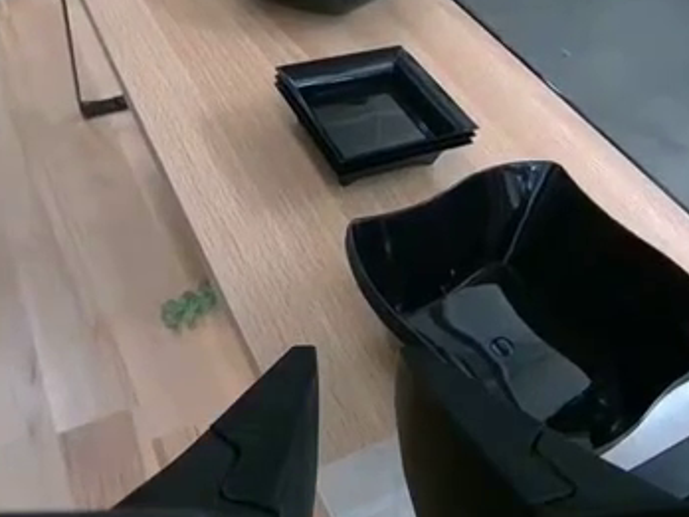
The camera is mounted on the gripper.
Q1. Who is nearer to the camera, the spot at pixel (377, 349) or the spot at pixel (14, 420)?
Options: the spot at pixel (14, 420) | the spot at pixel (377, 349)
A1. the spot at pixel (377, 349)

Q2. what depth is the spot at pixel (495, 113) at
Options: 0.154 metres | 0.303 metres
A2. 0.303 metres

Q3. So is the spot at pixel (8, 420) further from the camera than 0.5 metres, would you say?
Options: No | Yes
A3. No

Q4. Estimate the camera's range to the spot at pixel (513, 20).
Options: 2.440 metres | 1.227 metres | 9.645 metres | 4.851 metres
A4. 2.440 metres

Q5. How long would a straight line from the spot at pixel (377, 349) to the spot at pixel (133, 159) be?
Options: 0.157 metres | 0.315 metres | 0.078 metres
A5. 0.315 metres

